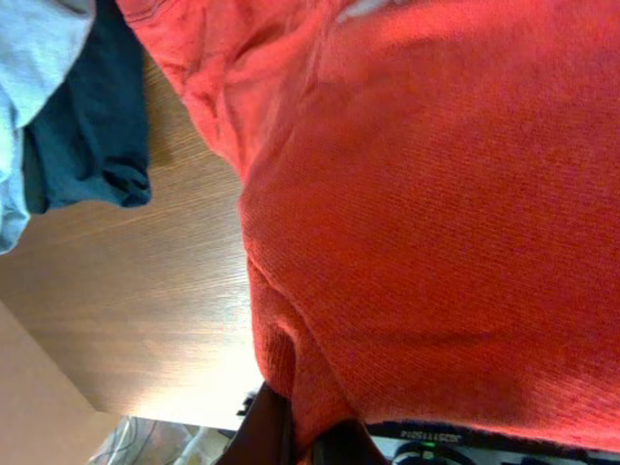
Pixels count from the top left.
Input: i need the depth for the spot at pixel <226, 304>
I need it in m. Just the number.
Output: 0.365
Input: Any idea how far the spot at pixel <8, 425> is from the spot at pixel <3, 106> (m)? Just the number.
Output: 0.552
Input: Check the photo: how much farther is the spot at pixel <75, 432> than the spot at pixel <295, 446> (m)? Just the number.
Output: 0.563
Input: 0.3 m — is the spot at pixel <8, 425> closer than that to the camera? Answer yes or no.
Output: No.
Input: Is the spot at pixel <206, 194> or the spot at pixel <3, 106> the nearer one?
Output: spot at pixel <3, 106>
Input: Depth of the spot at pixel <398, 434> from the viewer (m)? Just the number.
Output: 0.323
Input: Measure the straight-line distance from the spot at pixel <398, 434> to the spot at pixel <75, 432>. I need it in m. Just the number.
Output: 0.544
Input: What's the distance between the spot at pixel <226, 304> and the spot at pixel <295, 446> (m)? Just the number.
Output: 0.308
